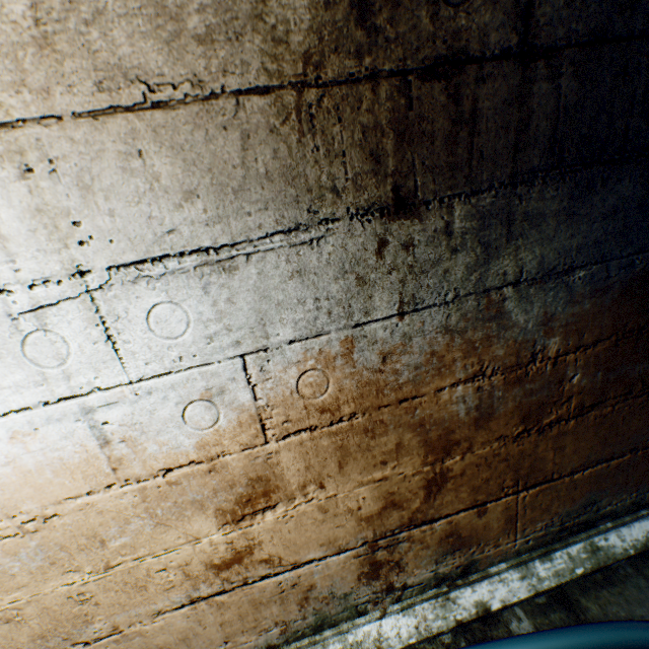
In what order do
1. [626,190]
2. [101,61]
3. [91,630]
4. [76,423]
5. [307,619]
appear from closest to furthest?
[101,61]
[76,423]
[626,190]
[91,630]
[307,619]

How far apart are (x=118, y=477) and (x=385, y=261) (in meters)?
1.10

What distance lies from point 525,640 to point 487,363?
4.07ft

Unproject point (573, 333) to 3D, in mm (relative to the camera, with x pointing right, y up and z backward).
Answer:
(964, -33, -1257)

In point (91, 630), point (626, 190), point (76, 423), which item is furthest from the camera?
point (91, 630)

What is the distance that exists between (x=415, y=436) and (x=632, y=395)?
104cm

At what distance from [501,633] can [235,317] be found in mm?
1888

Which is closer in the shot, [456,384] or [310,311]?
[310,311]

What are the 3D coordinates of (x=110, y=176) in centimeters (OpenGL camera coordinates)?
(-52, 36, -79)

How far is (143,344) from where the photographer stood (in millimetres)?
938

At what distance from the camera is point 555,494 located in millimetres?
1538

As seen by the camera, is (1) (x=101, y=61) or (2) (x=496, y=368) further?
(2) (x=496, y=368)

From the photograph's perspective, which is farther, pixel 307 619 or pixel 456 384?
pixel 307 619

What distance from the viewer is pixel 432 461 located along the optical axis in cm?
131

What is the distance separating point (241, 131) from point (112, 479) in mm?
1119

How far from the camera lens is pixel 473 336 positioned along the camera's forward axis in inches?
45.9

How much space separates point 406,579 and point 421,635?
0.28m

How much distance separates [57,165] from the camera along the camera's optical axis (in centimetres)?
76

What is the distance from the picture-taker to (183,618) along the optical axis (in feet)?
4.24

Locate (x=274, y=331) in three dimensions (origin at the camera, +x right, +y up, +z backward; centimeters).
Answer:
(-16, -2, -101)

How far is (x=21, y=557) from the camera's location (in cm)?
107

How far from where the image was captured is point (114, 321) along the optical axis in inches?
35.6

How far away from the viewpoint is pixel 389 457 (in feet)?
4.13
